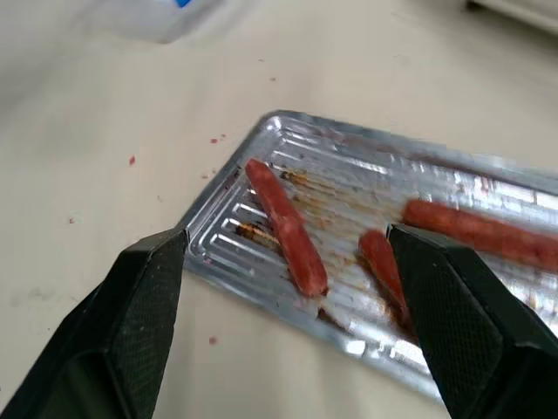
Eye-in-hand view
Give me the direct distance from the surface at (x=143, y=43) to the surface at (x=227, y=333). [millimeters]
314 mm
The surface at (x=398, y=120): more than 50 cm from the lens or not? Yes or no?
no
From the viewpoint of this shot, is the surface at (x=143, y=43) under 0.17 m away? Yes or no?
no
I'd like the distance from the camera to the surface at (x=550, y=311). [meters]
0.160 m
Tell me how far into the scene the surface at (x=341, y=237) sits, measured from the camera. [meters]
0.196 m
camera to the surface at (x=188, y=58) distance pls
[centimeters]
32.6 cm
